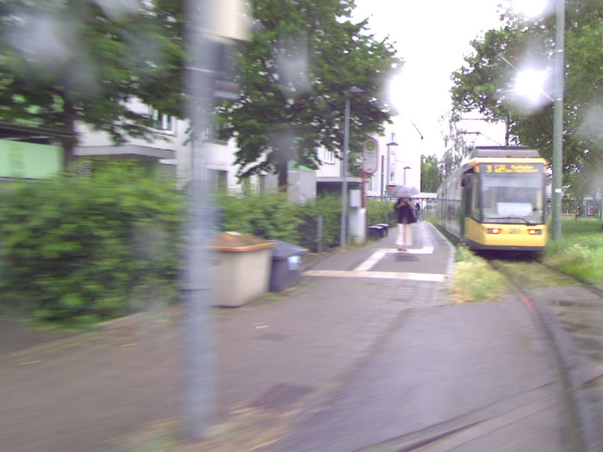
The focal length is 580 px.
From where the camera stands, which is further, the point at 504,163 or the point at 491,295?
the point at 504,163

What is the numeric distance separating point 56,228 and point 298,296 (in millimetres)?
3458

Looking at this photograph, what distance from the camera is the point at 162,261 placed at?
7.58m

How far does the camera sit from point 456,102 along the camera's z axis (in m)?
27.0

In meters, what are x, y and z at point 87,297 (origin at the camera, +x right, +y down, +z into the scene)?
(-2.41, 0.78, 6.74)

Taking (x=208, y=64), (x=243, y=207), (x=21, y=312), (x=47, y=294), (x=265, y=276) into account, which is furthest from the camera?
(x=243, y=207)

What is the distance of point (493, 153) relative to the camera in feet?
55.7

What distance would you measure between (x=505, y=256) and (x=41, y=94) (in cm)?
1316

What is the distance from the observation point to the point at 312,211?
15.9 m

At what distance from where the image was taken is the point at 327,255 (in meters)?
14.9

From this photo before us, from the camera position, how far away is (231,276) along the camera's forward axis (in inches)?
302

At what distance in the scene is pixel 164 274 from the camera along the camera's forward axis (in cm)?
773

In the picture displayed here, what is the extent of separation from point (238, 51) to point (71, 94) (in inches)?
229

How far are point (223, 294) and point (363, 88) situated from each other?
406 inches

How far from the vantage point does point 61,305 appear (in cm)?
667

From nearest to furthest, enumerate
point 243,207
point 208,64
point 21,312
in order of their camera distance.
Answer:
point 208,64
point 21,312
point 243,207

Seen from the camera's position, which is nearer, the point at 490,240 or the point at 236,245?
the point at 236,245

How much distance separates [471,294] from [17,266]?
21.1ft

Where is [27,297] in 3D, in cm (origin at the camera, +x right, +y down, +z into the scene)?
(-316, 79, 696)

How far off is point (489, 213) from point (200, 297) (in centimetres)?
1094

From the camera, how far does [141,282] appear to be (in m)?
7.31

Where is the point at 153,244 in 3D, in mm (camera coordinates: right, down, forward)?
(-1825, 216, 7316)

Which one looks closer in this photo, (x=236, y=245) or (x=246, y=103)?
(x=236, y=245)
